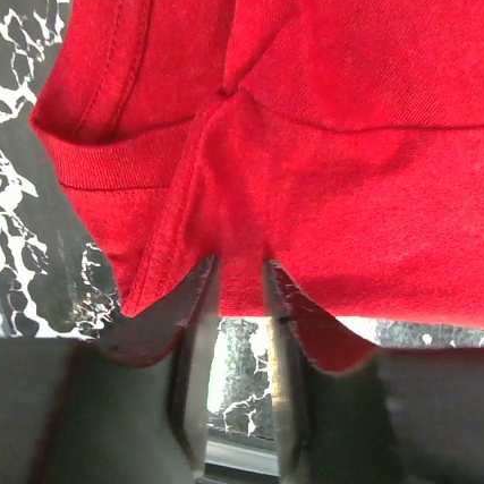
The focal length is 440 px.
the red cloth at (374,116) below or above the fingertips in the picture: above
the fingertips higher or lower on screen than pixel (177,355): higher
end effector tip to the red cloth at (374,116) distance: 6.6 cm
